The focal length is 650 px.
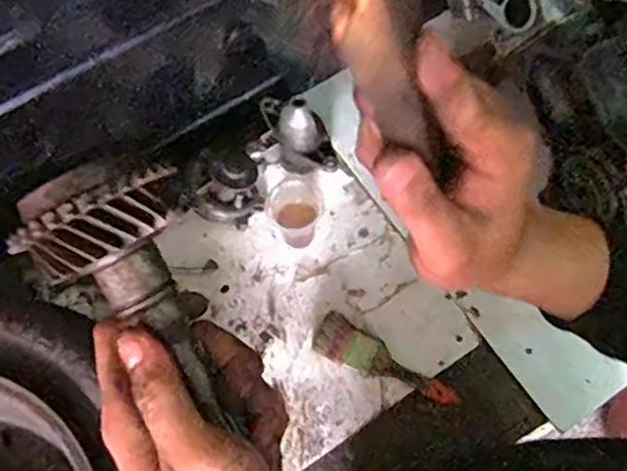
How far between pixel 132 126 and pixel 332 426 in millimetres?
414

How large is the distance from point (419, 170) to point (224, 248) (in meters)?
0.619

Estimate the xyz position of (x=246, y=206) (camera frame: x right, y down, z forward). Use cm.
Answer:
(-8.6, -3.7, 83.7)

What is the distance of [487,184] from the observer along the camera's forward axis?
27.6 centimetres

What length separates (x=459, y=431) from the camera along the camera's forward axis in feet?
2.459

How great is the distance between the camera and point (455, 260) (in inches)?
10.75

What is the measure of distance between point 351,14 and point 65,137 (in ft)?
2.031

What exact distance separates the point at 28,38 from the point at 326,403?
0.497 metres

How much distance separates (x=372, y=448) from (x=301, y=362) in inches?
5.09

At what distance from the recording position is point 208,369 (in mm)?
280

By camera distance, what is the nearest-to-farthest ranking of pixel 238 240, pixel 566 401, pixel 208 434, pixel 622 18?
pixel 208 434
pixel 622 18
pixel 566 401
pixel 238 240

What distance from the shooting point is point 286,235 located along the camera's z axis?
83.0 cm

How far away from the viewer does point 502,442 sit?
2.416ft

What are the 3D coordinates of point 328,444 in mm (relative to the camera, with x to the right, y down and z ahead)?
(18, 241, 750)

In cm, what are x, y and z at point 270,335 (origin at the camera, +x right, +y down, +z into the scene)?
(-5.3, 12.4, 80.5)

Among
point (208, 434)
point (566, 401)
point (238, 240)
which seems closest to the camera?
point (208, 434)

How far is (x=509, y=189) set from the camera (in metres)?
0.276

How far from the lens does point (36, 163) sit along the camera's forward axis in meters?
0.721

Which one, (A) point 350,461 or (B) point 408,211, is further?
(A) point 350,461

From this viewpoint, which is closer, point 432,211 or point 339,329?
point 432,211

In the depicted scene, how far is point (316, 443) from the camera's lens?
29.55 inches

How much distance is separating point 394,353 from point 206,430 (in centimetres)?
54.8
